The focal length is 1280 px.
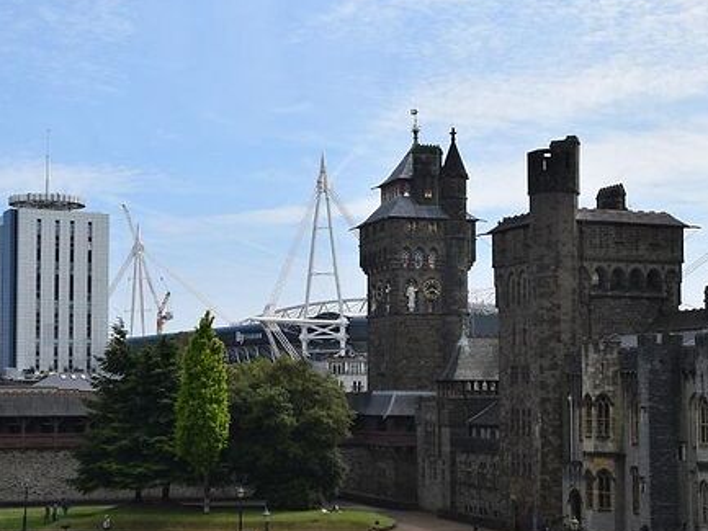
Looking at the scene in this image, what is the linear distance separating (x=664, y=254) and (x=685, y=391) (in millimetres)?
17621

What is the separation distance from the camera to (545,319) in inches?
2935

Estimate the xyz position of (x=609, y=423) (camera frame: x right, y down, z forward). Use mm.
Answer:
(13422, 8357, 67596)

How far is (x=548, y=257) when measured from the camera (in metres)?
74.7

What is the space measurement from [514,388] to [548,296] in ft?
21.5

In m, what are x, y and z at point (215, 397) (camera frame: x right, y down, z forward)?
(-8.44, 8.04, 77.33)

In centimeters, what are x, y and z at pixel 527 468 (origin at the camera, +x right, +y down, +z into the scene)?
(1027, 1203, 7590)

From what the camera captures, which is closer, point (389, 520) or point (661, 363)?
point (661, 363)

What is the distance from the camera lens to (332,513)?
78.1m

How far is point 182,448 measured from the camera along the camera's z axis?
77.6 meters

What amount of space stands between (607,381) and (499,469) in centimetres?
1423

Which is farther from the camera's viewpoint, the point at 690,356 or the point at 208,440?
the point at 208,440

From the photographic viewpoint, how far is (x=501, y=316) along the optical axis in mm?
78875

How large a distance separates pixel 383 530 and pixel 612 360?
18.2 metres

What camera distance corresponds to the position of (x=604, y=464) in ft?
222

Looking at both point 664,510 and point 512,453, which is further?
point 512,453

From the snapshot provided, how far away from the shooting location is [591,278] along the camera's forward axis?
75775 millimetres

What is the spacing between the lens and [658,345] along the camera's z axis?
207 feet

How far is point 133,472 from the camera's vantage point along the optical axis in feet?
259

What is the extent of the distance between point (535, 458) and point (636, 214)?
52.9ft

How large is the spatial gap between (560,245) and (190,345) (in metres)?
23.1
